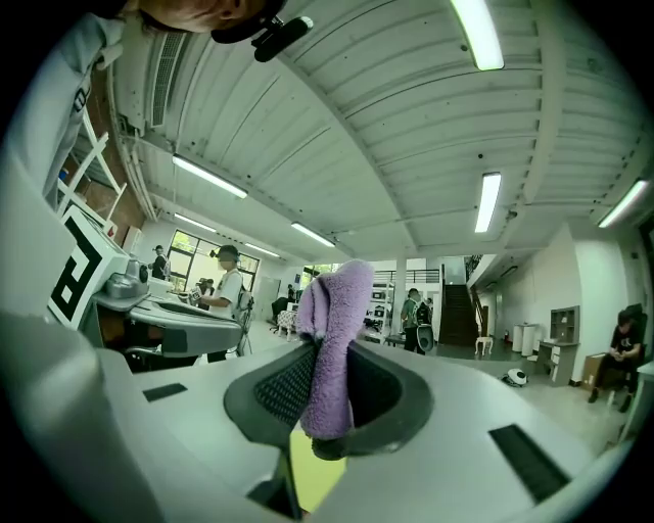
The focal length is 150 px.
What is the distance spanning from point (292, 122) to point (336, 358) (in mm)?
2329

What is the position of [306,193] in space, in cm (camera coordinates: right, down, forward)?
(-48.2, -134.7, 278.4)

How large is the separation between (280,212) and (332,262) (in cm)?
247.1

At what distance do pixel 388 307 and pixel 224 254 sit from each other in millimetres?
3853

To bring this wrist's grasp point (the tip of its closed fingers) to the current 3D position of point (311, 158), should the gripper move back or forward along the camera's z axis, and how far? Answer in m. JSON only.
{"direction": "forward", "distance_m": 1.908}

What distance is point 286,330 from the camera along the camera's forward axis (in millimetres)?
4598

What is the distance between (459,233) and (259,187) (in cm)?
455.0

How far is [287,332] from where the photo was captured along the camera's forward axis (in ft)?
14.980

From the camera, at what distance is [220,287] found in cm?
139.9

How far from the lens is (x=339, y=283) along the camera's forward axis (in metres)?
0.110

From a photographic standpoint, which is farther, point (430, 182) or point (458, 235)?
point (458, 235)

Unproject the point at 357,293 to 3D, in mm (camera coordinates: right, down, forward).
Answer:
(18, 21, 104)

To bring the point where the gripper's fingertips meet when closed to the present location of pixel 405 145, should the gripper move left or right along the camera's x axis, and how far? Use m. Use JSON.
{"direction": "right", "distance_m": 0.949}

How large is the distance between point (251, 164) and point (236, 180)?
0.540 metres

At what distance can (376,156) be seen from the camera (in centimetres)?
183.2

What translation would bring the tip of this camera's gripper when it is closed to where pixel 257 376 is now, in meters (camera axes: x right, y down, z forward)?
(-0.026, -0.003, -0.052)

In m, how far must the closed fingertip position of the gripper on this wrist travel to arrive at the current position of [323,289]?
0.034

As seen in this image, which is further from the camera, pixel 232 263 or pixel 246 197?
pixel 246 197

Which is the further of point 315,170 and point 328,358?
point 315,170

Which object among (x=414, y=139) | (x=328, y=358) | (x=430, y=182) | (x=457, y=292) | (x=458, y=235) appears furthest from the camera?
(x=457, y=292)

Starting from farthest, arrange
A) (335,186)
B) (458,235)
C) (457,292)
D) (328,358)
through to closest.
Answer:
(457,292) → (458,235) → (335,186) → (328,358)

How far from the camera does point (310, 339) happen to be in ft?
0.317

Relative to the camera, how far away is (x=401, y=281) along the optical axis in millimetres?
4007

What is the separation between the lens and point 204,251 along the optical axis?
15.672 feet

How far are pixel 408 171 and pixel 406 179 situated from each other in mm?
163

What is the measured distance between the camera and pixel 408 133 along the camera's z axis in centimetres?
139.9

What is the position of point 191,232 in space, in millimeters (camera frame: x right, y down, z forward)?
(-5101, -1143, 4431)
